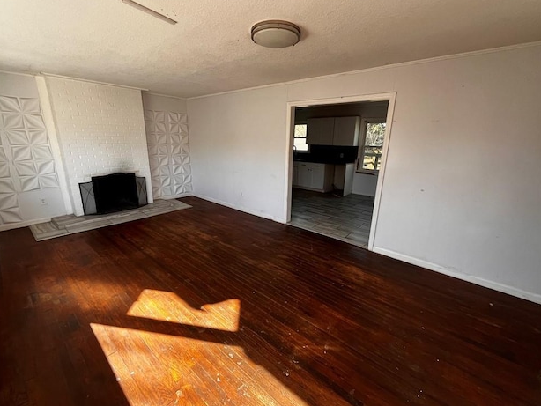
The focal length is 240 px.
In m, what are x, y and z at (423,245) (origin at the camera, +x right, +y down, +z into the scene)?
(1.96, 0.54, 3.05)

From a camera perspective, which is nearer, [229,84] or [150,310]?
[150,310]

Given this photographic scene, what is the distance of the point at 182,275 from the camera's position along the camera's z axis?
9.24ft

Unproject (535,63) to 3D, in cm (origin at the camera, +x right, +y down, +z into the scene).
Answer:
(242, -127, 216)

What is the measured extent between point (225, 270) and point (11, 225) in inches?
154

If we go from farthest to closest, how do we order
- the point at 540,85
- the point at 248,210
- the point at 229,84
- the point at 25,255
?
the point at 248,210, the point at 229,84, the point at 25,255, the point at 540,85

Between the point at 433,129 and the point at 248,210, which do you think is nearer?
the point at 433,129

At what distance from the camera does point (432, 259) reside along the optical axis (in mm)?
3004

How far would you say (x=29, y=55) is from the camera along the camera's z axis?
9.36 ft

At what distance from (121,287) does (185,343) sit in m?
1.17

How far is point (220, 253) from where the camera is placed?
337 cm

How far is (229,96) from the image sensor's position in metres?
4.94

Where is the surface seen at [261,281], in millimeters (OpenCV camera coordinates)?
(-106, 900, 2726)

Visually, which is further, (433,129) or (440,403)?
(433,129)

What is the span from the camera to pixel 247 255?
3313mm

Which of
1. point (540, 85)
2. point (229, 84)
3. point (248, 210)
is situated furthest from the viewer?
point (248, 210)

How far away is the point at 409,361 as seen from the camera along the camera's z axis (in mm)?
1768

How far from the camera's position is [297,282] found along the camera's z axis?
272 cm

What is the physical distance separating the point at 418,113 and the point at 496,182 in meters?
1.10

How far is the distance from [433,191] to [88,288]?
4061 mm

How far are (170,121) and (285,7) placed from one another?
4910 mm

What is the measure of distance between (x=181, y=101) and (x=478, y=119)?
19.1ft

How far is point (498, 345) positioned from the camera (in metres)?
1.93
